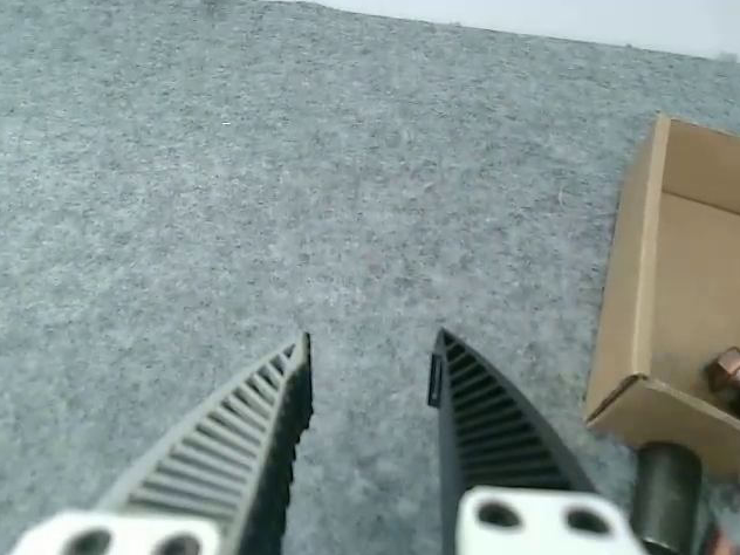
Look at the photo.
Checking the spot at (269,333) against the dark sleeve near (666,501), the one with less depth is the dark sleeve near (666,501).
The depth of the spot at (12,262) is 238 millimeters.
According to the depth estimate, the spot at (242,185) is 276 millimeters from the camera.
